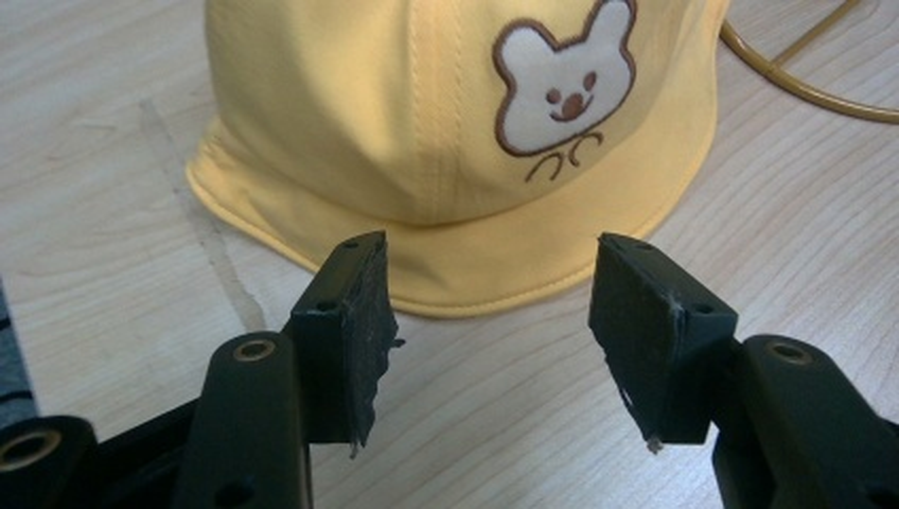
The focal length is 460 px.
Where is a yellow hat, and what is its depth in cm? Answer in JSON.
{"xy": [488, 128], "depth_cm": 12.5}
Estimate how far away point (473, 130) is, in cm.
12.4
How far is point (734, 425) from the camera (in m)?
0.069
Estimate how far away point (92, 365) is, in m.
0.177
